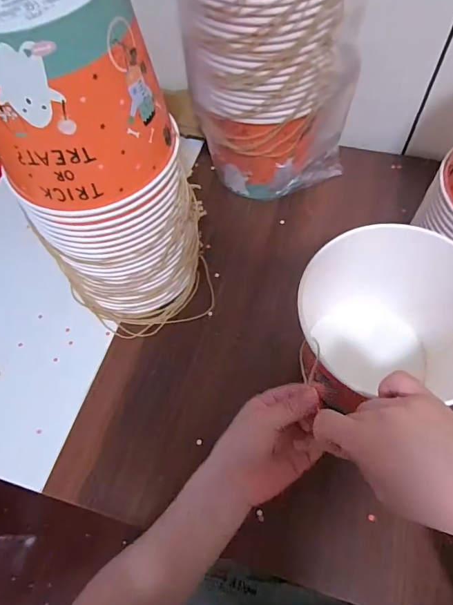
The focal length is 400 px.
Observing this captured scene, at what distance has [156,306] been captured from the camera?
1.646ft

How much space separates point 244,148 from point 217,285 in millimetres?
171

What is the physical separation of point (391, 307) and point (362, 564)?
0.266 meters

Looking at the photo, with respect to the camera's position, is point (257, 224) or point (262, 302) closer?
point (262, 302)

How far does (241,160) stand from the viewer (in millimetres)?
538

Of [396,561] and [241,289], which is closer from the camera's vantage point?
[396,561]

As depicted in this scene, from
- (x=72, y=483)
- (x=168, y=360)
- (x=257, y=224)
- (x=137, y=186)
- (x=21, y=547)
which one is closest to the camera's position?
(x=137, y=186)

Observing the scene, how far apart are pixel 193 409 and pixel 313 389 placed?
0.169m

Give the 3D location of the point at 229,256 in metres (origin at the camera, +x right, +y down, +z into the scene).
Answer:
(0.004, -0.059, 0.538)

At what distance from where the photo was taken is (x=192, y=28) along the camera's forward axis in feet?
1.355

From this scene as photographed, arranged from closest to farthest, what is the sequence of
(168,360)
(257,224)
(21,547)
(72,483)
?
(72,483) → (168,360) → (257,224) → (21,547)

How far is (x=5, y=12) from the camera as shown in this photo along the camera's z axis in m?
0.283

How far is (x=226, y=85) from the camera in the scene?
1.447ft

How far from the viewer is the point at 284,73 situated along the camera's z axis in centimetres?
41.7

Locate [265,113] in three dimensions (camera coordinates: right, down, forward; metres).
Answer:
(0.043, -0.207, 0.458)

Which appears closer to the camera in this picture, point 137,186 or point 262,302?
point 137,186

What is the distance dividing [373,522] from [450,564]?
0.072 m

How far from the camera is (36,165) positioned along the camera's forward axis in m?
0.322

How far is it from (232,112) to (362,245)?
0.211m

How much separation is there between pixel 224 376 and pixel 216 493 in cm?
15.3

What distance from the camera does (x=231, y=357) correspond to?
0.461m

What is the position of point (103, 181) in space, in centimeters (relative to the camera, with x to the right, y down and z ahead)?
(-10.2, -9.9, 33.8)

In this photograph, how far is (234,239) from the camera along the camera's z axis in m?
0.558
